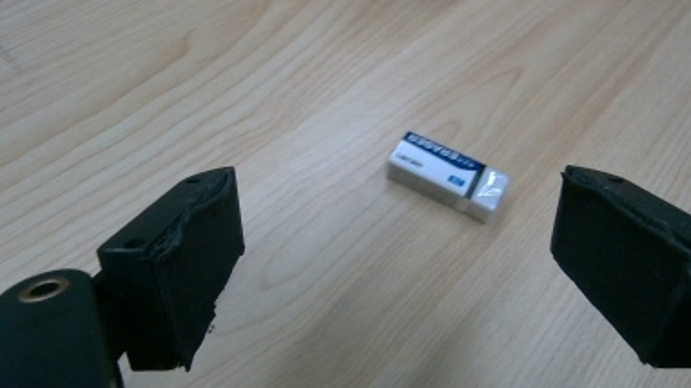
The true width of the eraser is 21 mm.
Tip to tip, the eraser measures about 42 mm.
